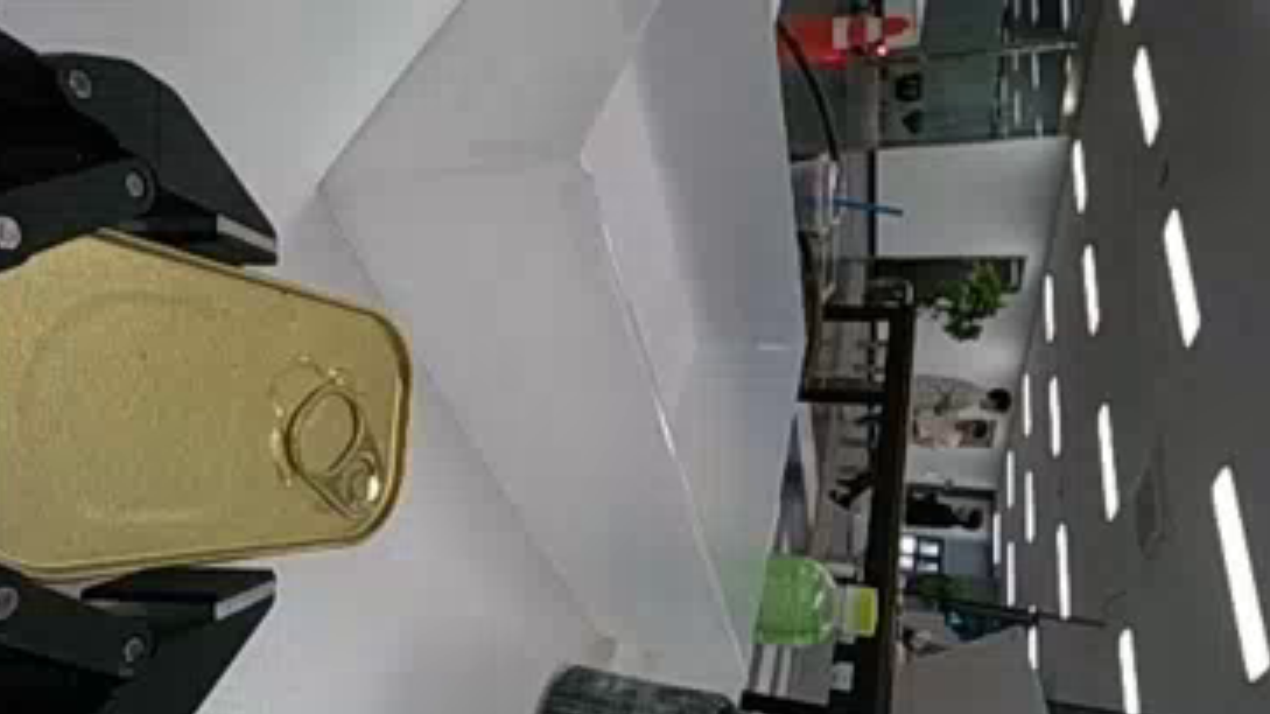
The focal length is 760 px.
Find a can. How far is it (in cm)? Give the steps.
Location: (183, 393)
Edge pixels: (185, 253), (185, 561)
Apparent size = 561 − 253 = 308 px
Physical size ≈ 5.5 cm
Distance from the camera = focal length × physical size ÷ apparent size = 760 × 5.5 ÷ 308 = 13.6 cm
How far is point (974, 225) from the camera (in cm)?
840.2
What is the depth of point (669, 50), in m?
0.435
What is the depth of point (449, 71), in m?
0.249
